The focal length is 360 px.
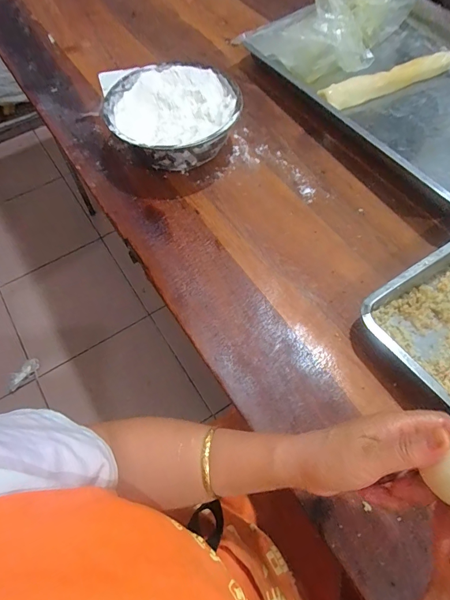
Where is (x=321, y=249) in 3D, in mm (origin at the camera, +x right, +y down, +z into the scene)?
(146, -76, 550)

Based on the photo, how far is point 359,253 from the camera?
546 mm

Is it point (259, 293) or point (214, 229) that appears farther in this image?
point (214, 229)

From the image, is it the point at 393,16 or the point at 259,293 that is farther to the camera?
the point at 393,16

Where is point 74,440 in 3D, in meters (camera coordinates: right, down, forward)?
(-0.117, 0.110, 0.278)

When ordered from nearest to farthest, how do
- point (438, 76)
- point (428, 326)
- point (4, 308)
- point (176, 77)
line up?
point (428, 326), point (176, 77), point (438, 76), point (4, 308)

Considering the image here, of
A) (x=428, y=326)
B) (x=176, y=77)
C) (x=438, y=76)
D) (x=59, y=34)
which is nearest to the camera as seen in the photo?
(x=428, y=326)

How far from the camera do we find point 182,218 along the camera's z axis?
592 mm

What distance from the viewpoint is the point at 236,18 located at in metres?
1.01

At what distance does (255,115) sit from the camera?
710 mm

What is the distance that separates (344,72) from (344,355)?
0.62 m

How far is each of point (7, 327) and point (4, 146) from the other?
101.1 cm

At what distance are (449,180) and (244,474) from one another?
22.74 inches

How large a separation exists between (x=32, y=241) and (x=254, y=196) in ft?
3.75

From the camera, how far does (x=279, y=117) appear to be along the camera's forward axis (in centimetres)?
70.8

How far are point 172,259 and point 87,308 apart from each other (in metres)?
0.85

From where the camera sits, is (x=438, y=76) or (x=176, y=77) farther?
(x=438, y=76)

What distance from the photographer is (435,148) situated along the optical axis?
649 mm

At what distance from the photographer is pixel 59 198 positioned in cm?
154.0

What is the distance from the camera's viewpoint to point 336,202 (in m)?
0.59

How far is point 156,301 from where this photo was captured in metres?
1.28

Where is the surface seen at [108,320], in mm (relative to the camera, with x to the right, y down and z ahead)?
(-404, 72, 1252)

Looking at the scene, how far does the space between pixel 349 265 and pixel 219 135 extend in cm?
28.7
